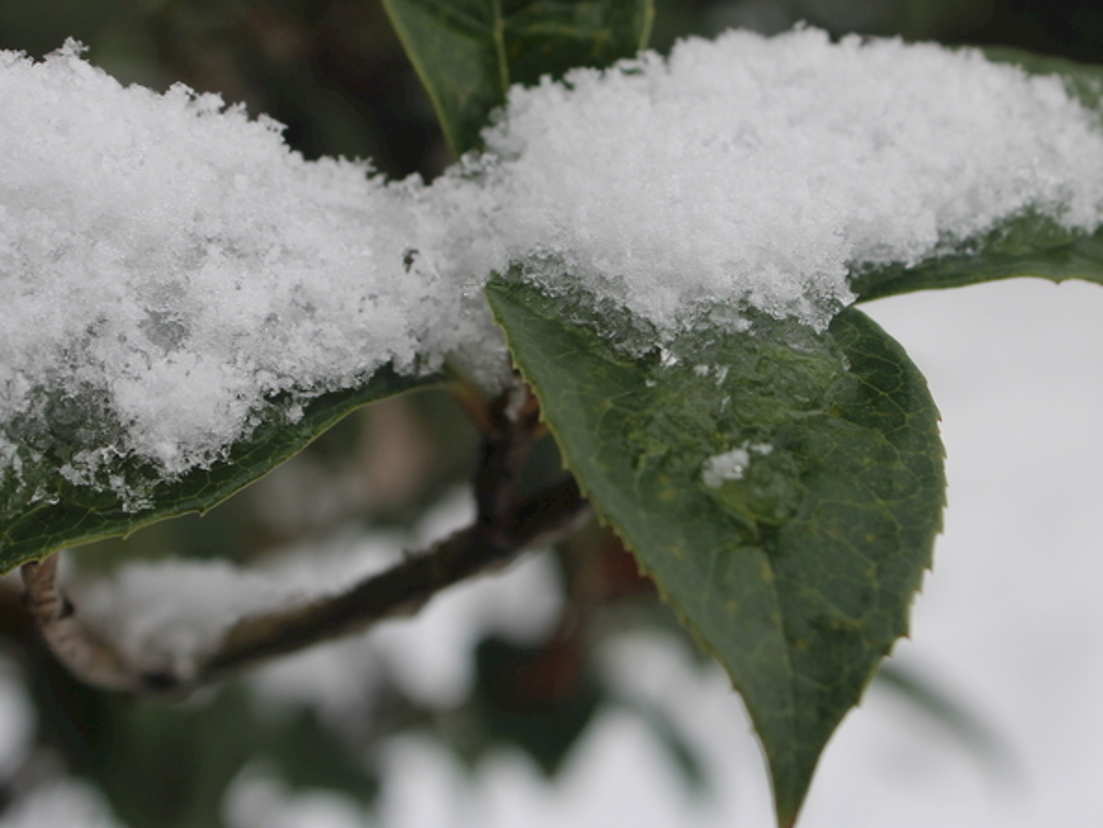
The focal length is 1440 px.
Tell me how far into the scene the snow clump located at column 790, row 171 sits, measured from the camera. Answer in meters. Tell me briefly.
Somewhere near 0.117 meters.
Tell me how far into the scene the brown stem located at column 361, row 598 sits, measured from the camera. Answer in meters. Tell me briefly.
Somewhere near 0.127 meters.
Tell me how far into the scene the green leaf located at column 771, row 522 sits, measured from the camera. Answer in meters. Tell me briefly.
Somewhere near 0.098 meters.
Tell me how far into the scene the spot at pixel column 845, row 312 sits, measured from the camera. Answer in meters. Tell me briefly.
Somewhere near 0.112 meters.
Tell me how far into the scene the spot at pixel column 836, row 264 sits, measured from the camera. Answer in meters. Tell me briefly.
Somewhere near 0.113 meters.
